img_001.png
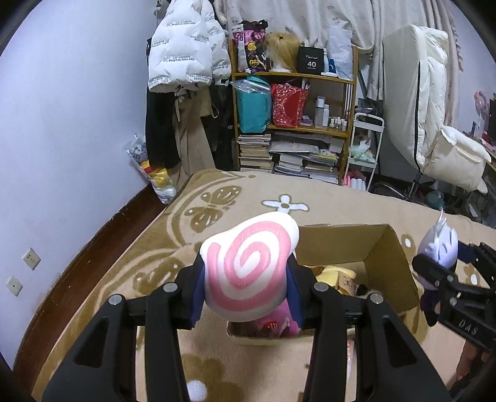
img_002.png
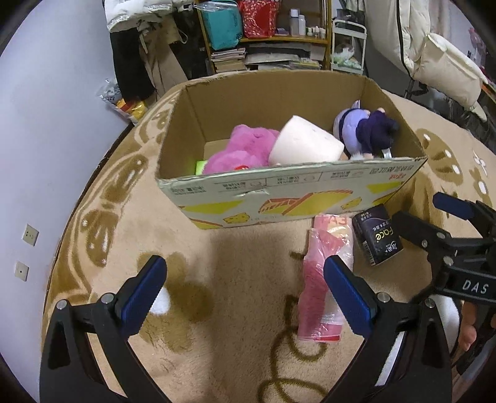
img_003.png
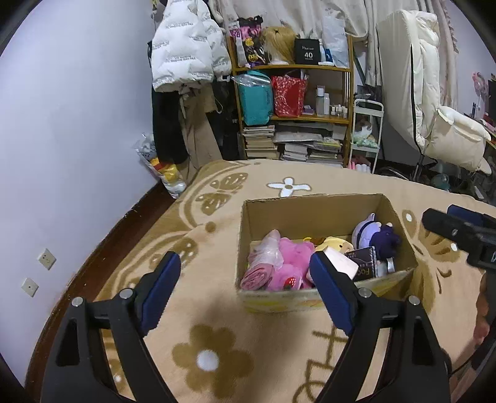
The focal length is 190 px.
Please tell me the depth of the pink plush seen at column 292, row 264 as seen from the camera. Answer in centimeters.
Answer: I'd say 24.4 centimeters.
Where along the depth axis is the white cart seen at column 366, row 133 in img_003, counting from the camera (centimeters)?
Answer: About 94.7 centimeters.
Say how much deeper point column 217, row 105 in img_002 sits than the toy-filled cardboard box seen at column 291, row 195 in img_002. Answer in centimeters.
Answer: Depth difference is 6.4 centimeters.
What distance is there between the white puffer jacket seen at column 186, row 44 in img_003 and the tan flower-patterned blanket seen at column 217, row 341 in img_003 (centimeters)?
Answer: My estimate is 101.7 centimeters.
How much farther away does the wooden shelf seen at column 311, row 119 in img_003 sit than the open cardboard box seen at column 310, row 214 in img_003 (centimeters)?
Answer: 69.8 centimeters farther.
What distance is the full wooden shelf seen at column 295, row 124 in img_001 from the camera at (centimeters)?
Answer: Its depth is about 100.6 centimeters.
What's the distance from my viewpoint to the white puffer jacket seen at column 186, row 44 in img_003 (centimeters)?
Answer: About 60.7 centimeters from the camera.
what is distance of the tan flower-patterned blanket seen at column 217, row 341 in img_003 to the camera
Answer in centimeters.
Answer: Close to 22.7 centimeters.
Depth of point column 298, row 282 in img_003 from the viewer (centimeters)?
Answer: Its depth is about 21.8 centimeters.
